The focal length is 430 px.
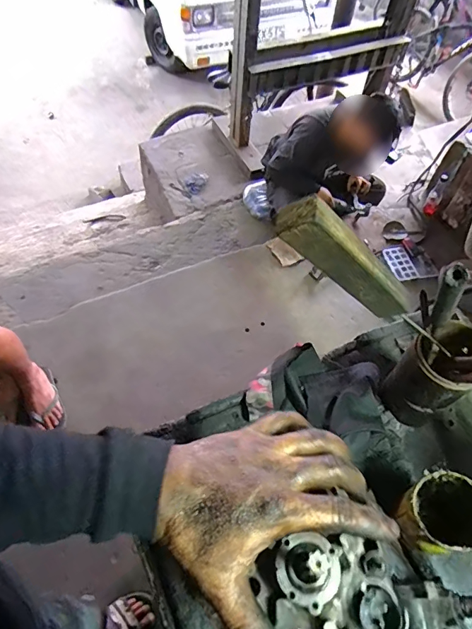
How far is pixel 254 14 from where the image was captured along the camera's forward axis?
1960 mm

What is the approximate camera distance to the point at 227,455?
12.23 inches

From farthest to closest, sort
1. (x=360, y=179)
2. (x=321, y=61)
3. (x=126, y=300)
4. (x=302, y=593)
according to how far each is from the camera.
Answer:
1. (x=321, y=61)
2. (x=360, y=179)
3. (x=126, y=300)
4. (x=302, y=593)

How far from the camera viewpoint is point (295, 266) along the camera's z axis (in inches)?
71.97

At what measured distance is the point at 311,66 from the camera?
222.3cm

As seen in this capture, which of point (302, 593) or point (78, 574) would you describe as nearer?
point (302, 593)

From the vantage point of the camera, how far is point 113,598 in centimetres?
114.9

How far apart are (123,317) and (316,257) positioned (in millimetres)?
1452

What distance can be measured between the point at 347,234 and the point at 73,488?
0.243m

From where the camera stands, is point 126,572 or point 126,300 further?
point 126,300

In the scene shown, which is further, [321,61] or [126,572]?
[321,61]

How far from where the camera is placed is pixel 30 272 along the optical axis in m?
2.089

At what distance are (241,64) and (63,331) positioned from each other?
158.1 centimetres

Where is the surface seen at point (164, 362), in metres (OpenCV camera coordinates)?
(-0.278, 0.188, 1.652)

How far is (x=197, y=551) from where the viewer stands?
27.6 centimetres

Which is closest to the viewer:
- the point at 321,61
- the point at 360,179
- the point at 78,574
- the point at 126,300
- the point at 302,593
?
the point at 302,593

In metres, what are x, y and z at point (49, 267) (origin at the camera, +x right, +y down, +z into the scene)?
(-0.907, -0.228, 2.069)

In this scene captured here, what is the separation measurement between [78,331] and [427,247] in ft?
5.095

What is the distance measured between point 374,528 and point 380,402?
0.313 metres

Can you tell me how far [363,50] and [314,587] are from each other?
268.7 centimetres

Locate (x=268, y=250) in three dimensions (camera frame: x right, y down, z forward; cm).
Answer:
(14.1, -28.0, 186.8)

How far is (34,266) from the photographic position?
210.6 centimetres

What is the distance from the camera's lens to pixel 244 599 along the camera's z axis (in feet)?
0.882
